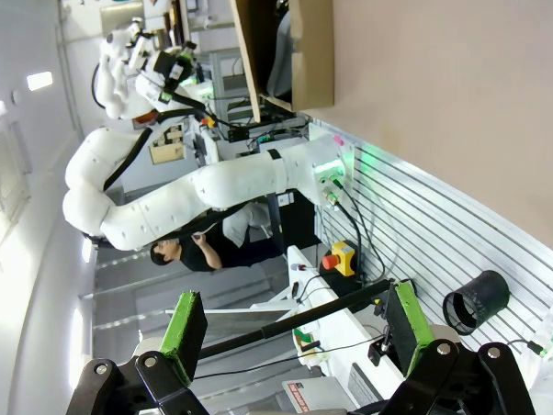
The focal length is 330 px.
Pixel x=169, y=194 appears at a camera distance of 0.8 metres.
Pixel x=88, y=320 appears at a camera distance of 3.3 metres.
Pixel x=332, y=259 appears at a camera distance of 0.9 metres.
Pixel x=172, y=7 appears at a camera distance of 1.9 metres.
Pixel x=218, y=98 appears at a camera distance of 2.1 metres.
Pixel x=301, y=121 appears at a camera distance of 2.5 metres.
